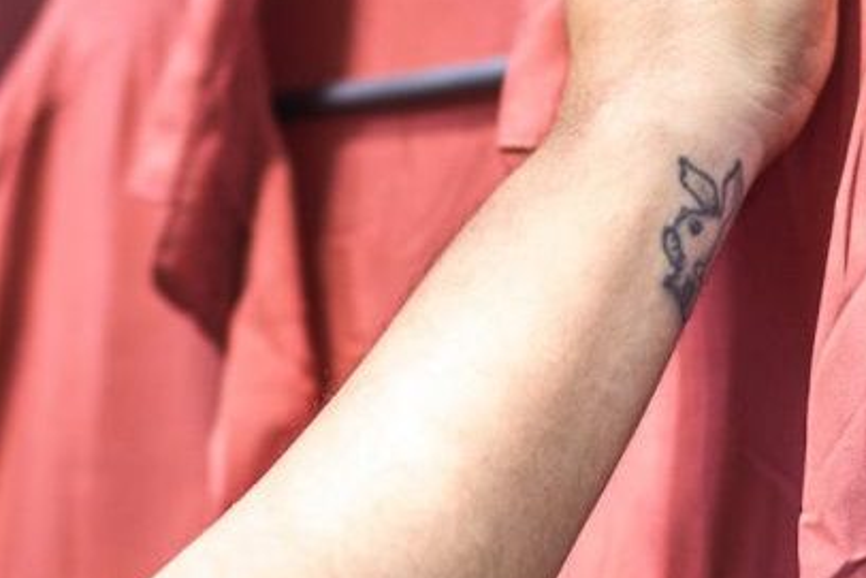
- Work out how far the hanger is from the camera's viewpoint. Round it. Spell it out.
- Seventy-three centimetres
